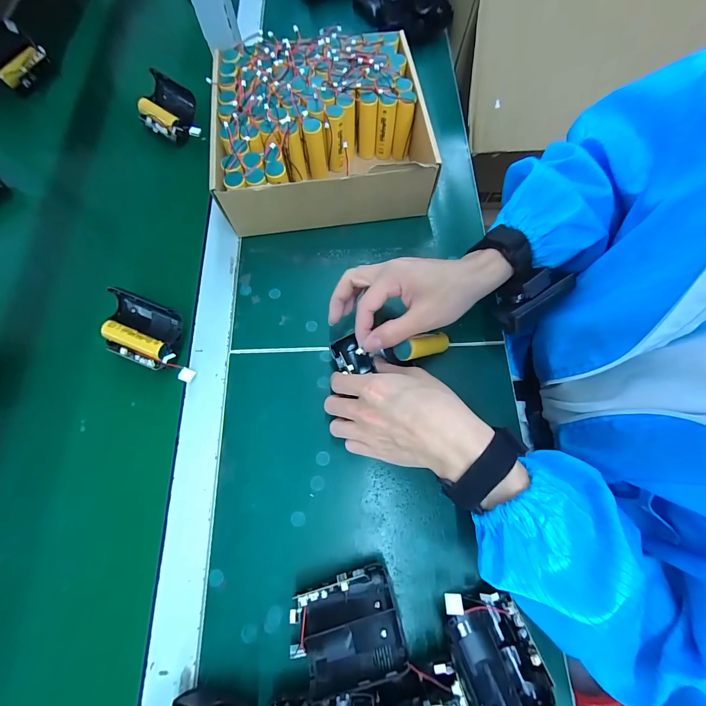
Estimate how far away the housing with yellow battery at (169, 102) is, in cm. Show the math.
Edge pixels: (138, 98), (202, 134)
Real span ≈ 9.9 cm
Apparent span = √((202 - 138)² + (134 - 98)²) = 73 px
Focal length ≈ 330 px
Distance = focal length · real span / apparent span = 330 · 9.9 / 73 = 44.8 cm
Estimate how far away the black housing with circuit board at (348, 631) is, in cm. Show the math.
Edge pixels: (290, 656), (399, 618)
Real span ≈ 9.1 cm
Apparent span = √((399 - 290)² + (656 - 618)²) = 115 px
Distance = focal length · real span / apparent span = 330 · 9.1 / 115 = 26.1 cm
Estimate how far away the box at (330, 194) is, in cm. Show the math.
Edge pixels: (210, 140), (437, 142)
Real span ≈ 27.7 cm
Apparent span = √((437 - 210)² + (142 - 140)²) = 227 px
Distance = focal length · real span / apparent span = 330 · 27.7 / 227 = 40.3 cm
